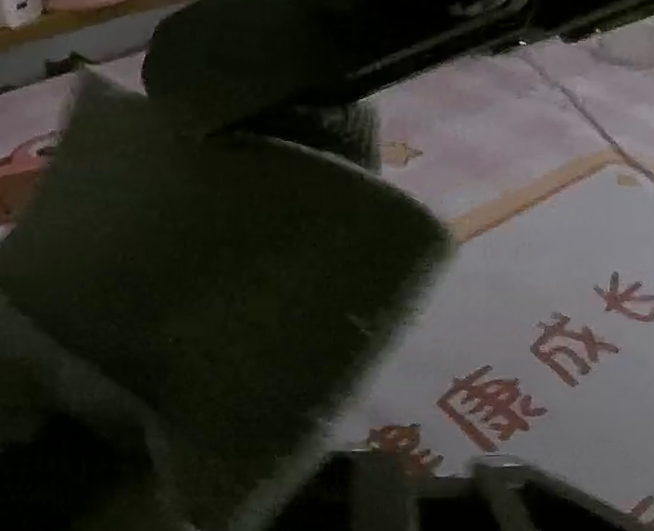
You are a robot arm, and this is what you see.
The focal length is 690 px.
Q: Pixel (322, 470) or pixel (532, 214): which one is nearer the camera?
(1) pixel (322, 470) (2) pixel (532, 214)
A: (1) pixel (322, 470)
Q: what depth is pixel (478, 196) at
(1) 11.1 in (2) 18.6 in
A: (1) 11.1 in
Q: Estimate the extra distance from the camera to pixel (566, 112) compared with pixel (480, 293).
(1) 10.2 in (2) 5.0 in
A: (2) 5.0 in
